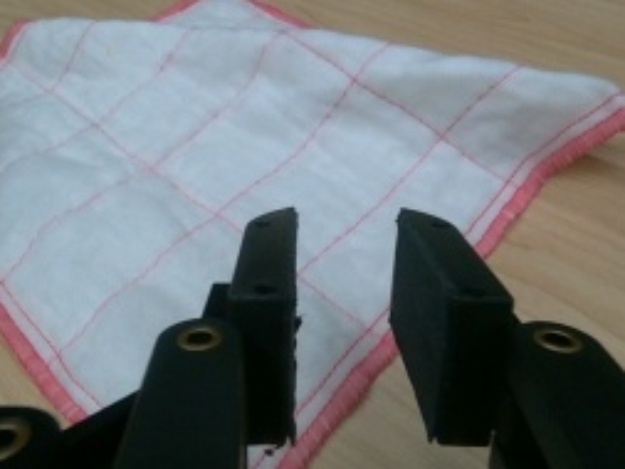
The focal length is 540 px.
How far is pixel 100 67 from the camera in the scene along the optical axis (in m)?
0.295

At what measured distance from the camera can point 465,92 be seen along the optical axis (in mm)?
232

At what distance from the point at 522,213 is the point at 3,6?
35.0 cm

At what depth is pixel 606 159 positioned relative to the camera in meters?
0.241

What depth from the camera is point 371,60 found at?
247 mm

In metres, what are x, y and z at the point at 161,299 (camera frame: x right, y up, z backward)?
(-0.057, -0.025, -0.199)

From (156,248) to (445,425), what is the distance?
6.31 inches

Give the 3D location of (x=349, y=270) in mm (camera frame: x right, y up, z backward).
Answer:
(14, -14, -206)

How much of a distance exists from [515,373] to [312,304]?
128 mm

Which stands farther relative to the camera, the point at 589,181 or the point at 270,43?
the point at 270,43

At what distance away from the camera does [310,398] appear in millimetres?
175

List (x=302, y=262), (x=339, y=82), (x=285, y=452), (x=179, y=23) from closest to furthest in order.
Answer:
(x=285, y=452) → (x=302, y=262) → (x=339, y=82) → (x=179, y=23)

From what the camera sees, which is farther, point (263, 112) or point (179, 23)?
point (179, 23)

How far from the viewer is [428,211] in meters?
0.224

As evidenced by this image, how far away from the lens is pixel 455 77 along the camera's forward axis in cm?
23.1

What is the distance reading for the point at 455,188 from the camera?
231 mm

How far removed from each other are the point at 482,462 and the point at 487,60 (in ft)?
0.521

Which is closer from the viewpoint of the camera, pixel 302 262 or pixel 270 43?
pixel 302 262

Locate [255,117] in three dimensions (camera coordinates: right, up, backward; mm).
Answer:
(-28, 58, -264)

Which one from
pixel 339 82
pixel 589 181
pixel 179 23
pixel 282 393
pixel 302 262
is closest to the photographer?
pixel 282 393

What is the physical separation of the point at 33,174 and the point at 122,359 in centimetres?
11.4

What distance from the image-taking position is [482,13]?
320 millimetres

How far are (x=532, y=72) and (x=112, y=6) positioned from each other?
264mm
